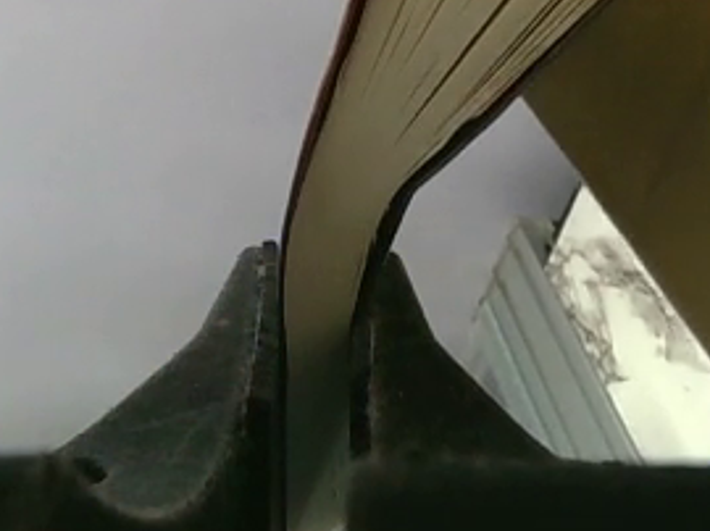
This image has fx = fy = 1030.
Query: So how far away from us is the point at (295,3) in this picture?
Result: Around 22 inches.
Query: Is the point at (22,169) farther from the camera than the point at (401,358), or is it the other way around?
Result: The point at (22,169).
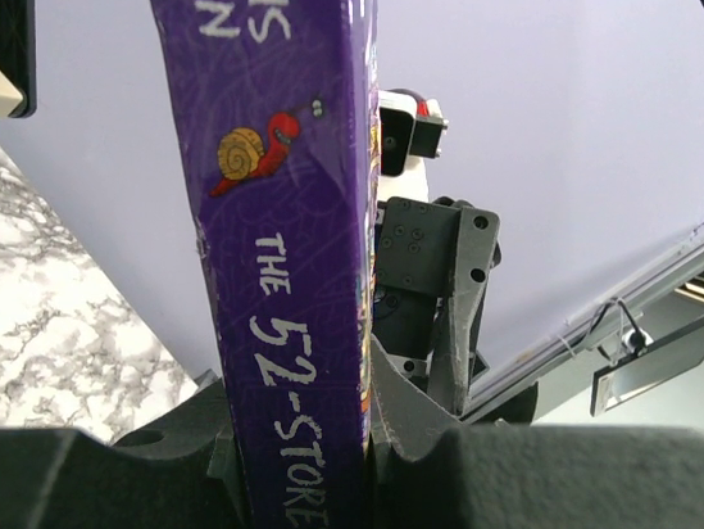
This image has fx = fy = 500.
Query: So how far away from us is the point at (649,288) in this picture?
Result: Around 31 inches.
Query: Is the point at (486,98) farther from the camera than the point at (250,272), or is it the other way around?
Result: The point at (486,98).
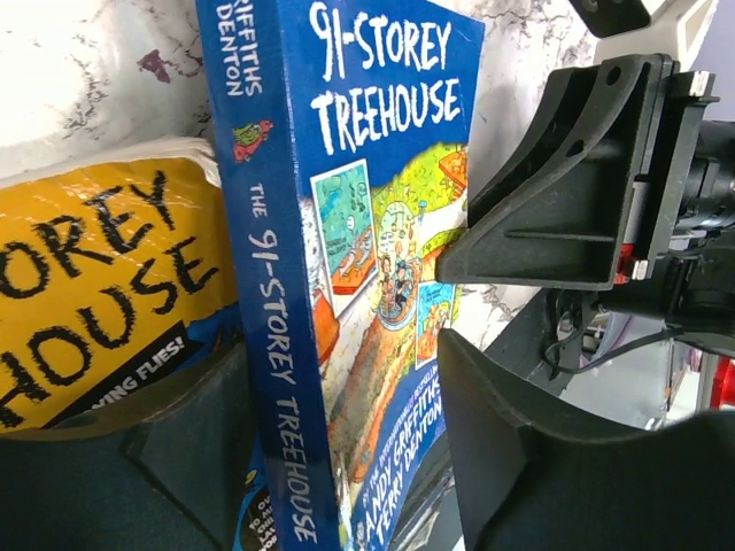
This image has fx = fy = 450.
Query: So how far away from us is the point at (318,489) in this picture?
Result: Around 5 inches.
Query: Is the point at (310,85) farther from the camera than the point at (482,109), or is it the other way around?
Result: The point at (482,109).
